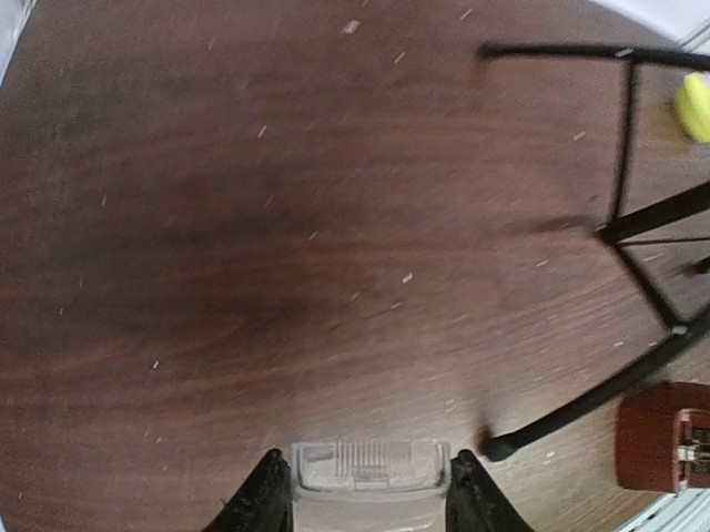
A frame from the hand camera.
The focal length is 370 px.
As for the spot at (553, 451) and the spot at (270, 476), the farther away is the spot at (553, 451).
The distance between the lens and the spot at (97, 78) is 23.7 cm.
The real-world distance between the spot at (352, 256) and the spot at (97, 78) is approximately 27.8 cm.
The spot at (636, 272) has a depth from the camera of 20.6 cm.
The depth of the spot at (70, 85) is 23.1 cm.
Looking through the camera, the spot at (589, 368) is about 28.1 cm away.
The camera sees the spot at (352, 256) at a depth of 25.6 cm.
